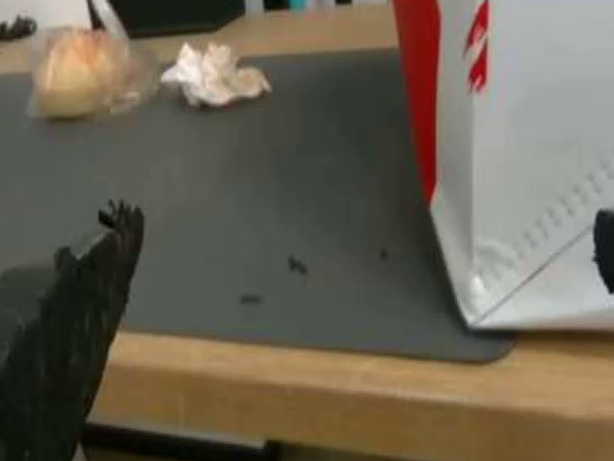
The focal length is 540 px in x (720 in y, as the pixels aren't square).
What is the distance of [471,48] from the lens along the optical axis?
18.3 cm

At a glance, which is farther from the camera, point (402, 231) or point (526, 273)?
point (402, 231)

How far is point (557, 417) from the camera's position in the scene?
0.172 metres

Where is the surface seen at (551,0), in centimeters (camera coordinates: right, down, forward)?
(7.8, -5.5, 16.7)

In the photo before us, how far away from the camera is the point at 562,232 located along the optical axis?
185mm

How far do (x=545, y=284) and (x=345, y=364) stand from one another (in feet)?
0.246

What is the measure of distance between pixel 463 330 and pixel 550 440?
44 mm

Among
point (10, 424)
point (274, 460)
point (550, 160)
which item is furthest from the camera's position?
point (274, 460)

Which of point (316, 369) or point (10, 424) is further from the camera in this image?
point (316, 369)

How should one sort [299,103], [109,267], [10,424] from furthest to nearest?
1. [299,103]
2. [109,267]
3. [10,424]

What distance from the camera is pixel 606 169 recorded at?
175mm

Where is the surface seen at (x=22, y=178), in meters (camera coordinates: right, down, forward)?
(-0.199, -0.027, 0.384)

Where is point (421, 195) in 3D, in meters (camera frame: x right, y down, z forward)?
(0.062, -0.014, 0.289)

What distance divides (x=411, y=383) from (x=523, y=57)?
0.092 m

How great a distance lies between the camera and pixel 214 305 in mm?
238

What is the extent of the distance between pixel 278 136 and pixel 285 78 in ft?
0.404

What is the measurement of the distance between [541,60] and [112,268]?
5.53 inches

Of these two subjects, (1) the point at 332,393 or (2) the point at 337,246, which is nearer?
(1) the point at 332,393

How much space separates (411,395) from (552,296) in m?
0.056

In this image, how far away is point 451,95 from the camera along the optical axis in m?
0.198

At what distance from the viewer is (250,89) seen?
0.460 m

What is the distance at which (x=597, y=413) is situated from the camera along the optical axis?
0.556ft

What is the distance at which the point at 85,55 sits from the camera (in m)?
0.484
